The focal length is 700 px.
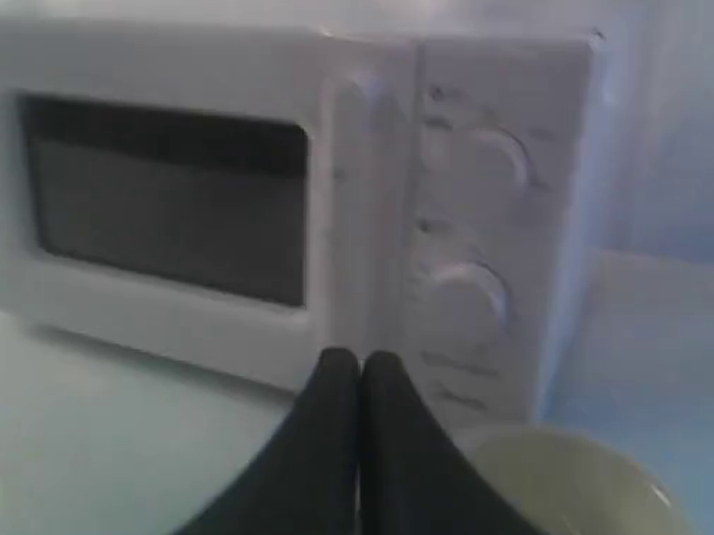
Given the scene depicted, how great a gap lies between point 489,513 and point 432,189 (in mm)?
281

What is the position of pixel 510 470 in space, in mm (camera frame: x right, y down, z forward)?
(77, 102, 363)

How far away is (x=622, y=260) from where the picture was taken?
0.692m

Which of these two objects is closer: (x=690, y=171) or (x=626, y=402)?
(x=626, y=402)

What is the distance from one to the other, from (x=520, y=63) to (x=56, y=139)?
31.0 centimetres

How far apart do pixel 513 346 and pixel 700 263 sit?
0.412 metres

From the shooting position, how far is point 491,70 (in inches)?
12.63

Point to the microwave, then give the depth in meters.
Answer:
(264, 190), 0.413 meters

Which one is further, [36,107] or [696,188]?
[696,188]

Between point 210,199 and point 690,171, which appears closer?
point 210,199

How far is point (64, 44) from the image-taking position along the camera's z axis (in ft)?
1.384

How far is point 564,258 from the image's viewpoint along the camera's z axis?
347 millimetres

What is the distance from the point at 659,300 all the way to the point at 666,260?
94 mm

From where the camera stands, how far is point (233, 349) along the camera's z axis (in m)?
0.467

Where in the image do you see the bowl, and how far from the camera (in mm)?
(589, 510), 358 mm

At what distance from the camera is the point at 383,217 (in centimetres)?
35.8

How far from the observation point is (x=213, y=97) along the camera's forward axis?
0.392m

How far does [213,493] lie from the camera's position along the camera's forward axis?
39.5 centimetres

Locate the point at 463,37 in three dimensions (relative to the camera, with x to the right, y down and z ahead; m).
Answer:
(0.050, -0.108, 0.323)
